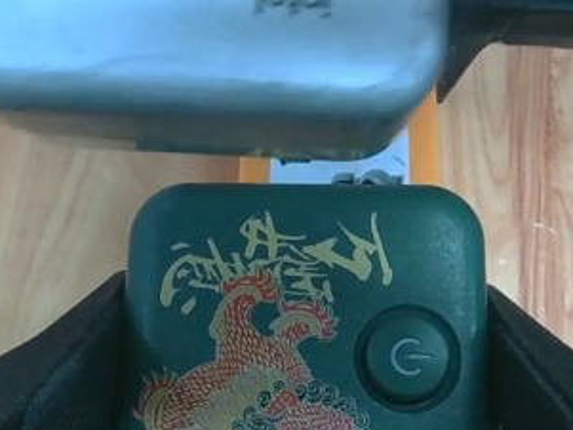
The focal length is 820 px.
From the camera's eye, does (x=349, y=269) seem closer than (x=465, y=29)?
No

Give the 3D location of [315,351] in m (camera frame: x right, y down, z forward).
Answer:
(0.004, 0.019, 0.116)

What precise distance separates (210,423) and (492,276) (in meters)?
0.129

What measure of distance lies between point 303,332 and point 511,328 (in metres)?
0.029

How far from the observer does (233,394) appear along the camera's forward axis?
115 mm

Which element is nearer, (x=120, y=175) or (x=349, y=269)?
(x=349, y=269)

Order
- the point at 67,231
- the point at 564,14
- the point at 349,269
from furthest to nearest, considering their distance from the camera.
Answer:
the point at 67,231, the point at 349,269, the point at 564,14

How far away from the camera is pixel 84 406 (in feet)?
0.333

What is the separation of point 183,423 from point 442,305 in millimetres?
40

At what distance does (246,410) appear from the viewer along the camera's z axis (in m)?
0.114

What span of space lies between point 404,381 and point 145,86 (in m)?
0.065

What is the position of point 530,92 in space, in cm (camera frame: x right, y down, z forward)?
(7.4, -3.7, 24.5)

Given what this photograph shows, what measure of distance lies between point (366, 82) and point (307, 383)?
2.48 inches

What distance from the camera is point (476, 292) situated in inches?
4.68

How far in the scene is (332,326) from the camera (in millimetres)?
116

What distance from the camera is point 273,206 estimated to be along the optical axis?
122 millimetres

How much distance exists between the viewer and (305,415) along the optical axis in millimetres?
113

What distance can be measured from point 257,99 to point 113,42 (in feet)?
0.038

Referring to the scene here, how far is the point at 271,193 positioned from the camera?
4.84 inches

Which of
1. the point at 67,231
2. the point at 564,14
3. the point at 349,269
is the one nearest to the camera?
the point at 564,14

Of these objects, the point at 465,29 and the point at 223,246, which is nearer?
the point at 465,29

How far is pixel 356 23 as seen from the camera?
61mm

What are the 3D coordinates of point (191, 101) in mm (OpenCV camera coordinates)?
(-7, -9, 62)
